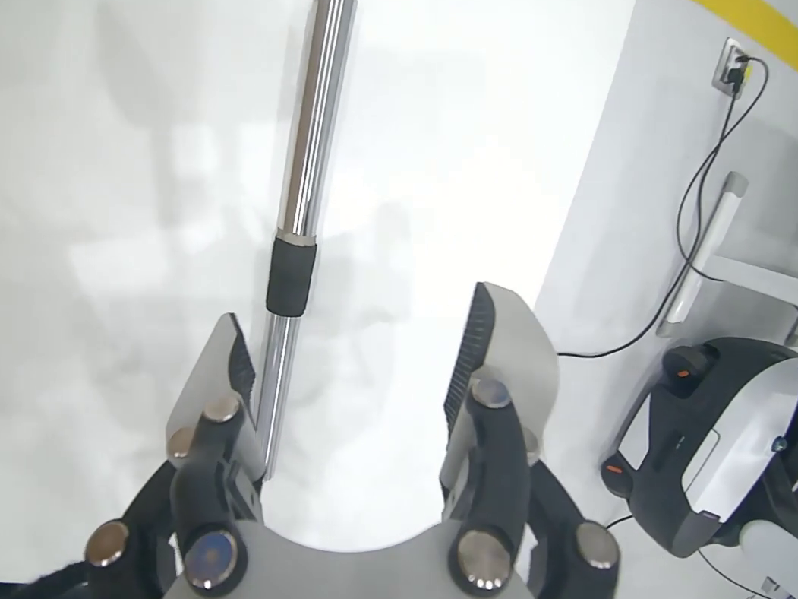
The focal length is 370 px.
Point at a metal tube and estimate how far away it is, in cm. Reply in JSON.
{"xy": [313, 119], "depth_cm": 13.7}
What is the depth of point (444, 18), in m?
0.141
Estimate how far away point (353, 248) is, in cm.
17.3
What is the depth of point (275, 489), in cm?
21.8
